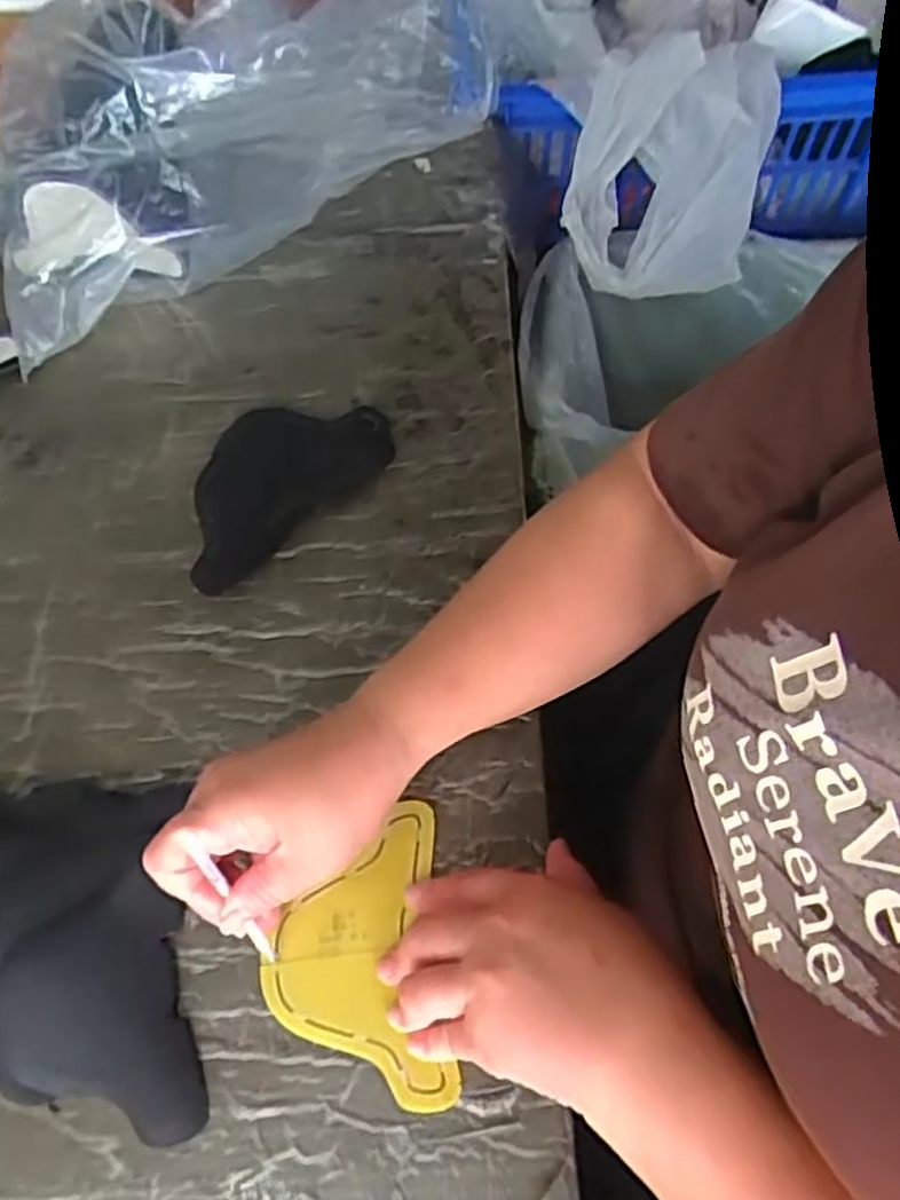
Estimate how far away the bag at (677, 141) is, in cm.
67.5
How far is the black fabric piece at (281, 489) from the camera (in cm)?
55.7
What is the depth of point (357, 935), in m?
0.41
